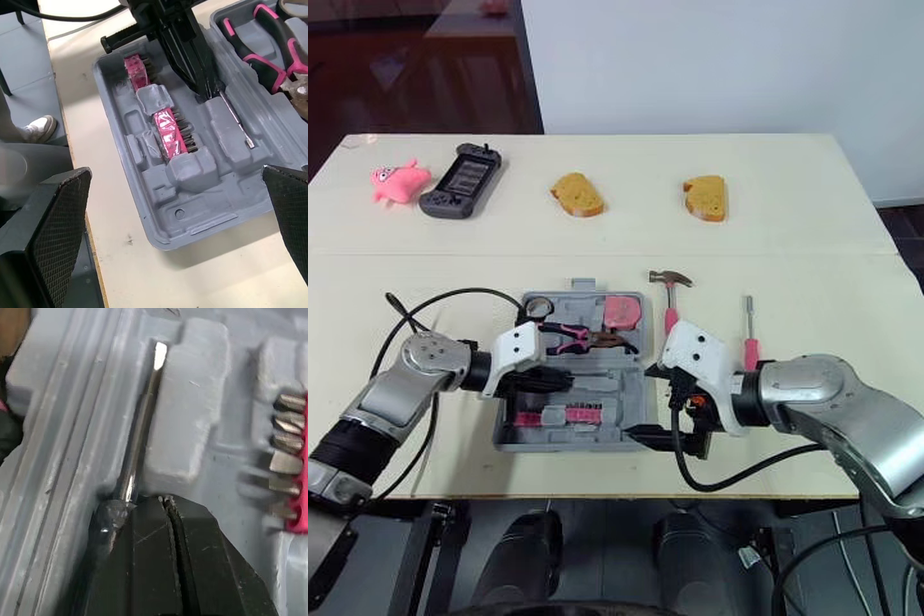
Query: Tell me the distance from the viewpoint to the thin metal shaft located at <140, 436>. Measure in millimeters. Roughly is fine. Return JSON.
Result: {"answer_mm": 109}
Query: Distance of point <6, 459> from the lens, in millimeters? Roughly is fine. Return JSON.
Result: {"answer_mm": 99}
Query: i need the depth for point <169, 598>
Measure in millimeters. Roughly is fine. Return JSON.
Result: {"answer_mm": 60}
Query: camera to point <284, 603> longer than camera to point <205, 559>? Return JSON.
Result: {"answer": true}
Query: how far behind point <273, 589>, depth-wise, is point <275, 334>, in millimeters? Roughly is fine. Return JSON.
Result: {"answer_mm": 48}
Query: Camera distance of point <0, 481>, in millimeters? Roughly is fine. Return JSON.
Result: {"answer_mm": 95}
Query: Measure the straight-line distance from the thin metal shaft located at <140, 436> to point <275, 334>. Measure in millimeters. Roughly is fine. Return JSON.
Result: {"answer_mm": 74}
